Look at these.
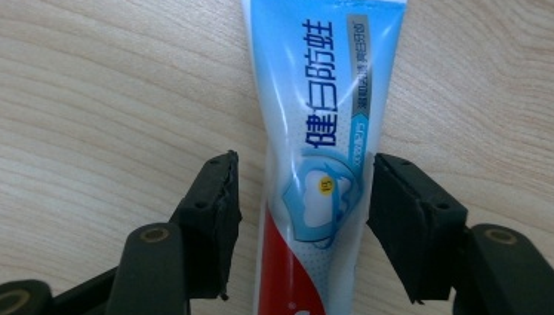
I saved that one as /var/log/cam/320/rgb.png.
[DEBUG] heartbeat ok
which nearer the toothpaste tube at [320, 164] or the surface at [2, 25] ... toothpaste tube at [320, 164]
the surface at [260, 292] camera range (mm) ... 90
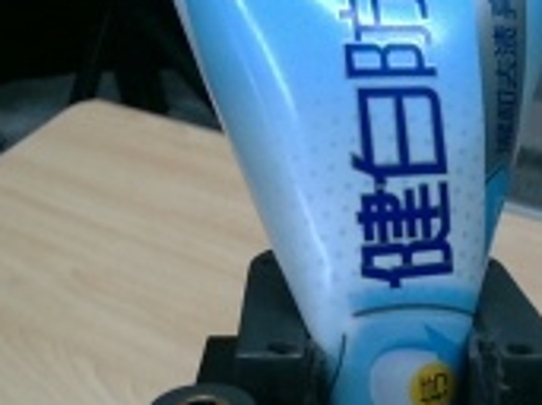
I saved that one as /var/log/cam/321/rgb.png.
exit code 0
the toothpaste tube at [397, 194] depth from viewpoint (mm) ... 77
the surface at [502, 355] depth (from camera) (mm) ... 72
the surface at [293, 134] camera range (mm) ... 78
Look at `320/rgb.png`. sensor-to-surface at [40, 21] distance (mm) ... 118
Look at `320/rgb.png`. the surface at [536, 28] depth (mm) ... 121
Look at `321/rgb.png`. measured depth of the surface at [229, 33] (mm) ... 79
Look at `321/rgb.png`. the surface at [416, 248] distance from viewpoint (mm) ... 78
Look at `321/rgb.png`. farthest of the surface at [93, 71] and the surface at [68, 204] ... surface at [93, 71]
